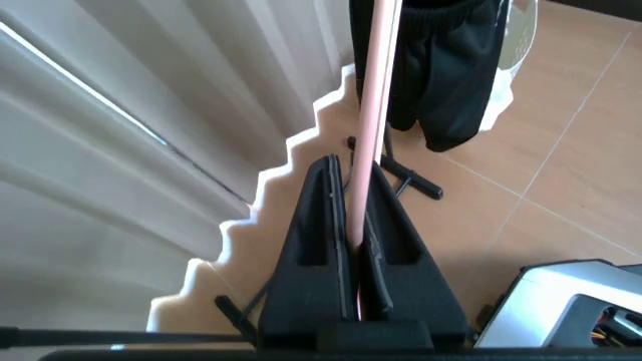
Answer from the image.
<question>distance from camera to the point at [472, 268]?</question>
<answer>40.1 inches.</answer>
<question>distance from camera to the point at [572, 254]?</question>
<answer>37.4 inches.</answer>
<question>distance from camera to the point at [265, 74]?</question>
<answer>42.8 inches.</answer>
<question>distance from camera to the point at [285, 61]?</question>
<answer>44.4 inches.</answer>
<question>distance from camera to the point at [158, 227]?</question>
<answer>40.2 inches.</answer>
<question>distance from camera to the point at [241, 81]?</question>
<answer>40.7 inches.</answer>
